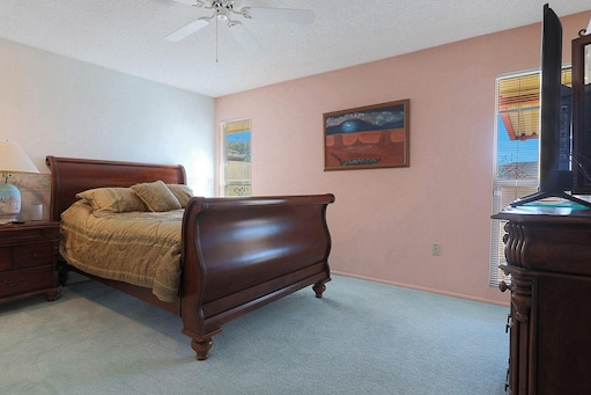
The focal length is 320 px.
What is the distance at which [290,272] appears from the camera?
8.91 ft

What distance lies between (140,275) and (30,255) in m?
1.31

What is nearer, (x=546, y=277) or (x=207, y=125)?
(x=546, y=277)

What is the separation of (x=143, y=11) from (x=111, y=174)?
6.48 ft

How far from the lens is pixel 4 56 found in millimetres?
2867

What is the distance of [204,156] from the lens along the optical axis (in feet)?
16.2

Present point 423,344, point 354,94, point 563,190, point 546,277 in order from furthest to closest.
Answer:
point 354,94
point 423,344
point 563,190
point 546,277

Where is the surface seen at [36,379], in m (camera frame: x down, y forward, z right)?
(0.97, 1.67, -1.39)

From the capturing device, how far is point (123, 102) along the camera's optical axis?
3849 mm

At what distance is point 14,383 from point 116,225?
1.18 m

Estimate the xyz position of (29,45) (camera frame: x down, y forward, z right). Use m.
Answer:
(-1.55, 3.02, -2.72)

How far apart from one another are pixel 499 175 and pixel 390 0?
187 cm

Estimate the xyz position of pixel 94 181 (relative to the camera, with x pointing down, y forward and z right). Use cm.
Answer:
(-19, 350, -231)

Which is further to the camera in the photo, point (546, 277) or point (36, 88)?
point (36, 88)

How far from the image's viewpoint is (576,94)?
1.19 meters

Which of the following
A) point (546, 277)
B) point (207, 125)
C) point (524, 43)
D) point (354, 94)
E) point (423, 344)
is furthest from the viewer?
point (207, 125)

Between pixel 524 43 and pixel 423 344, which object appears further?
pixel 524 43

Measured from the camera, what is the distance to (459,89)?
323cm

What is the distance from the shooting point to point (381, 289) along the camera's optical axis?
3443 mm

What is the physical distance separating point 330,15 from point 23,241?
3.23 m

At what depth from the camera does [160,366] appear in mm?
1854

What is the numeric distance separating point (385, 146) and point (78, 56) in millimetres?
3545

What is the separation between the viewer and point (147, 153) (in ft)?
13.6
